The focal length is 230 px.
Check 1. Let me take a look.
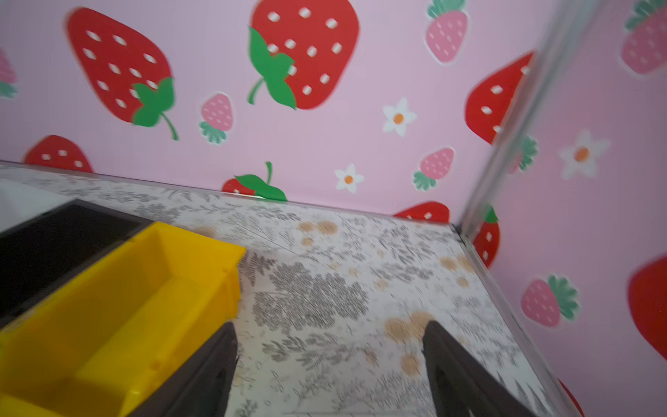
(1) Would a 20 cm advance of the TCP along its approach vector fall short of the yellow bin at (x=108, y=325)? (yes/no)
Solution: no
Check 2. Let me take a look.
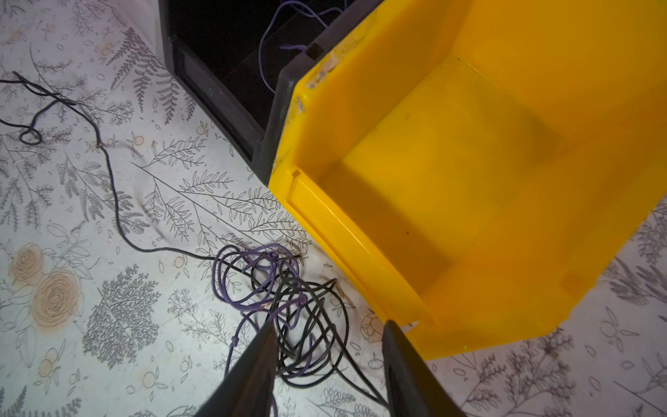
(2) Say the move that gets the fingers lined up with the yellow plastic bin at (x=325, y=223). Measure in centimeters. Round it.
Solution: 0 cm left; 2 cm up
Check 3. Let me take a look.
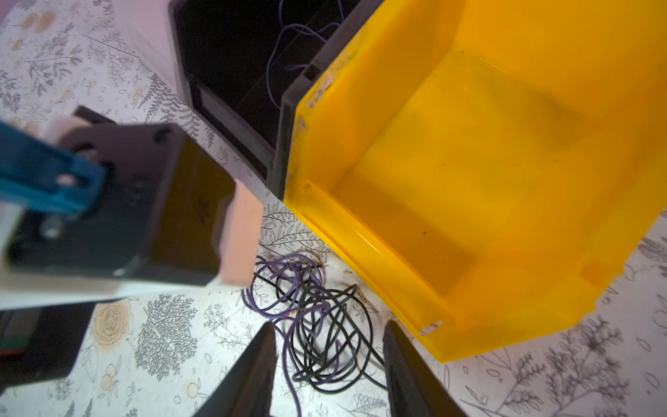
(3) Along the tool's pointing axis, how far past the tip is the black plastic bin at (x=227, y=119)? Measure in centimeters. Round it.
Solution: roughly 11 cm
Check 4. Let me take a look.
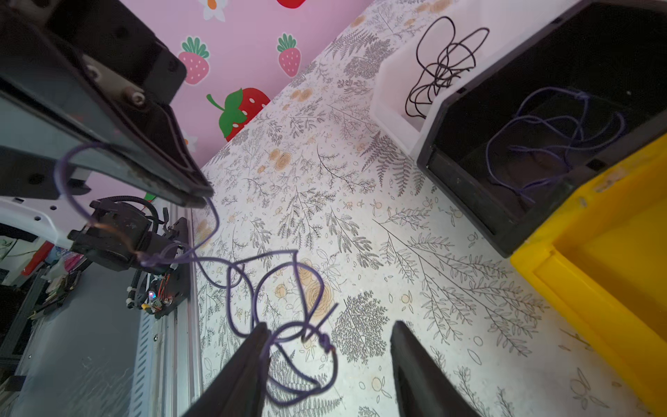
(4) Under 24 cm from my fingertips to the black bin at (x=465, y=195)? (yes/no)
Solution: yes
